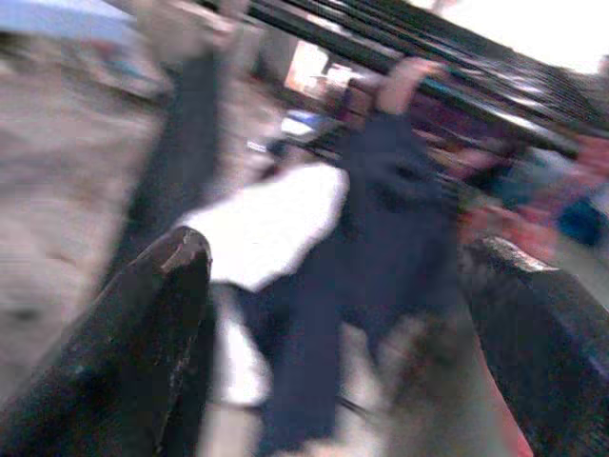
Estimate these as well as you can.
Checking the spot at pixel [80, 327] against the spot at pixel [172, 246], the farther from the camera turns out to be the spot at pixel [172, 246].
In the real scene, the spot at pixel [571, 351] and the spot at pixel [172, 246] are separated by seventy-seven millimetres, point to point.
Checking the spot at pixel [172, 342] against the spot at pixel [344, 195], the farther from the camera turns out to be the spot at pixel [344, 195].
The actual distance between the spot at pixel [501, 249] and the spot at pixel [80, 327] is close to eighty-eight millimetres.
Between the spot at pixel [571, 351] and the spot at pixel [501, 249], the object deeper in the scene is the spot at pixel [501, 249].
